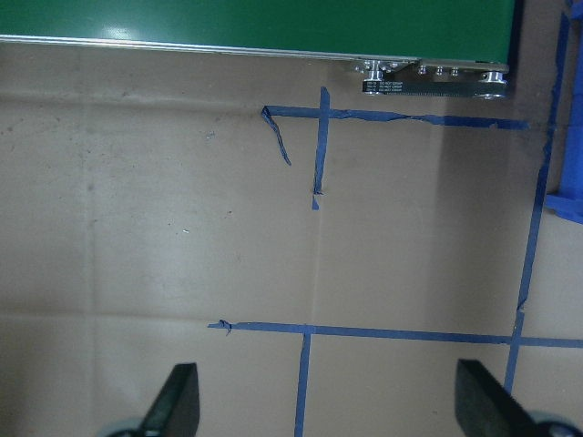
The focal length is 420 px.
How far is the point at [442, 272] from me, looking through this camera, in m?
0.472 m

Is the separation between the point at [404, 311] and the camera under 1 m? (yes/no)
Yes

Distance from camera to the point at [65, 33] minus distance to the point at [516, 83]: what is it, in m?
-0.073 m

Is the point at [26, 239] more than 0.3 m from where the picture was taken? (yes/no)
Yes

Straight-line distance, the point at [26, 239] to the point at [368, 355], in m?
0.405 m

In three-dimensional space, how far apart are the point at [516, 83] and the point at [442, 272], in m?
0.214 m

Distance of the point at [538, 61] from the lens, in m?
0.434 m

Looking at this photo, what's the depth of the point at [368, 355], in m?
0.489 m

